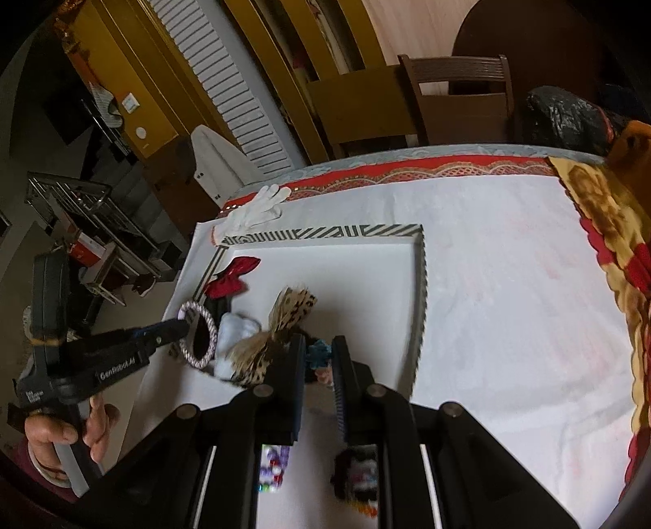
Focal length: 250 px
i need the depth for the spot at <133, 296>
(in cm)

Roughly 210.1 centimeters.

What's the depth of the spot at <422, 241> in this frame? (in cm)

Roughly 27.4 centimeters.

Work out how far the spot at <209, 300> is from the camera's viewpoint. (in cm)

Roughly 33.0 centimeters.

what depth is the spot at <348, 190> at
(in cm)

Roughly 42.9 centimeters.

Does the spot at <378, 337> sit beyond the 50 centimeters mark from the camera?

No.

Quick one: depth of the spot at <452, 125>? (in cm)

Roughly 60.4 centimeters.

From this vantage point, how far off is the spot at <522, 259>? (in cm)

Roughly 23.3 centimeters.

